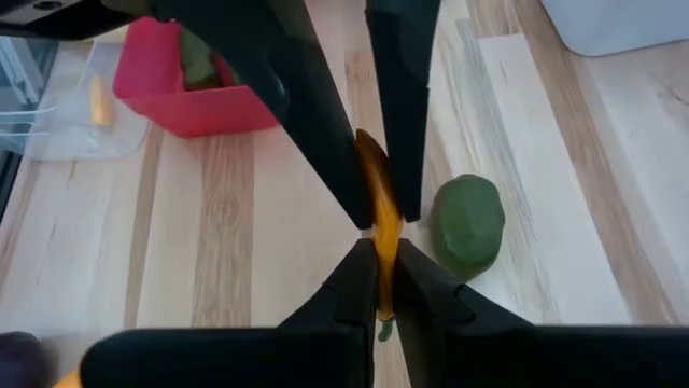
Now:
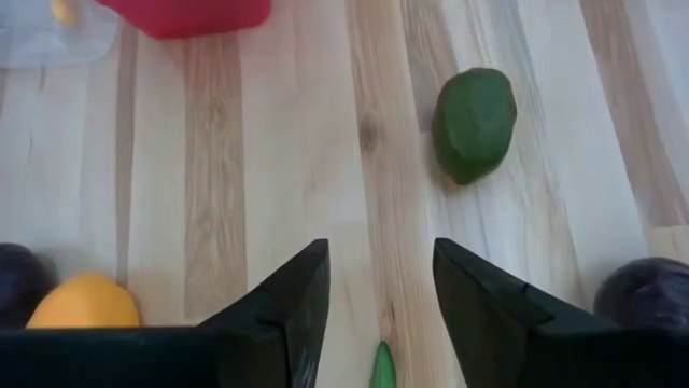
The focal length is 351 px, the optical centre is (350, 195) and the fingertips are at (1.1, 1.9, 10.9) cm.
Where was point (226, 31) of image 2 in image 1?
[243, 132]
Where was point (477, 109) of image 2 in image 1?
[469, 215]
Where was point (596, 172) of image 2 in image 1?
[584, 271]
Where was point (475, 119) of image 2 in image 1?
[467, 224]
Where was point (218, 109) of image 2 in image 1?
[230, 202]
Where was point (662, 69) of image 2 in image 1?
[633, 177]
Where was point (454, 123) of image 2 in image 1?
[449, 227]
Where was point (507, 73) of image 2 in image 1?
[495, 181]
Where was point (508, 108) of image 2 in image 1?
[497, 216]
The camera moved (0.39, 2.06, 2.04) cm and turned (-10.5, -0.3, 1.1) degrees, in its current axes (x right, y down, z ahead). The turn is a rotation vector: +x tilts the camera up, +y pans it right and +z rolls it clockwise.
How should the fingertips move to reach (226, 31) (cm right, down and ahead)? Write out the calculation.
Same point in image 1: (243, 132)
Lens distortion: small
Corrected for the turn = (243, 132) rotated by (10.5, 0.3, -1.1) degrees = (238, 65)
Parallax in y = 65 − 31 = 34 px
Pixels from centre = 65 − 195 = -130 px
Depth = (focal length × move down − pixels from centre × move ahead) ÷ parallax = (351 × 2.06 − (-130) × 2.04) ÷ 34 = (723.06 − (-265.2)) ÷ 34 = 988.26 ÷ 34 = 29.1 cm
Right of the camera ≈ -10.4 cm
Down from the camera ≈ -13.7 cm
Offset = (right, down, depth) − fingertips = (-10.4, -13.7, 29.1) − (1.1, 1.9, 10.9) = (-11.5, -15.6, 18.2) cm
If I closed now, would that point be between the fingertips? no
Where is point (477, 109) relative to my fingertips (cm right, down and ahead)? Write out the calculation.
Same point in image 1: (469, 215)
Lens distortion: small
Corrected for the turn = (469, 215) rotated by (10.5, 0.3, -1.1) degrees = (472, 148)
Parallax in y = 148 − 109 = 39 px
Pixels from centre = 148 − 195 = -47 px
Depth = (focal length × move down − pixels from centre × move ahead) ÷ parallax = (351 × 2.06 − (-47) × 2.04) ÷ 39 = (723.06 − (-95.88)) ÷ 39 = 818.94 ÷ 39 = 21.0 cm
Right of the camera = (x − centre x) × depth ÷ focal length = (477 − 350) × 21.0 ÷ 351 = 7.6 cm
Down from the camera = (y − centre y) × depth ÷ focal length = (109 − 195) × 21.0 ÷ 351 = -5.1 cm
Offset = (right, down, depth) − fingertips = (7.6, -5.1, 21.0) − (1.1, 1.9, 10.9) = (6.5, -7.0, 10.1) cm
If I closed now, would that point be between the fingertips? no
